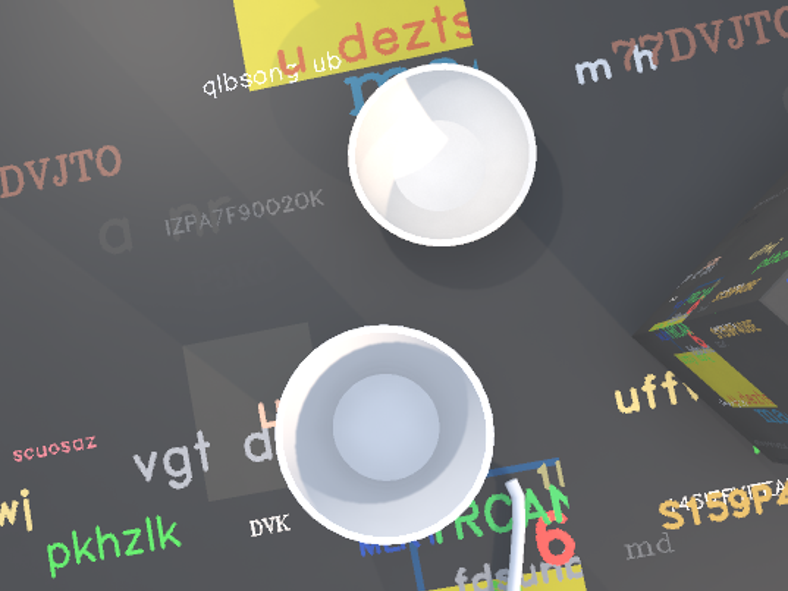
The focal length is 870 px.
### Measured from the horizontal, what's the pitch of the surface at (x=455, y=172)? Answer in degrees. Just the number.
0

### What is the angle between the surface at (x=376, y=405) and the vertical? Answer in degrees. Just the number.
90

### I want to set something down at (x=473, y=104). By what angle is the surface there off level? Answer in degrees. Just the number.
43

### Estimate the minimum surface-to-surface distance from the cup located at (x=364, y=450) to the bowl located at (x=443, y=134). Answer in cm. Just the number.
6.1

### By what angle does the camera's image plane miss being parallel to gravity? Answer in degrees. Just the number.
83

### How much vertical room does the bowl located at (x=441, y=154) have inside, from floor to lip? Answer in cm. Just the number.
2.2

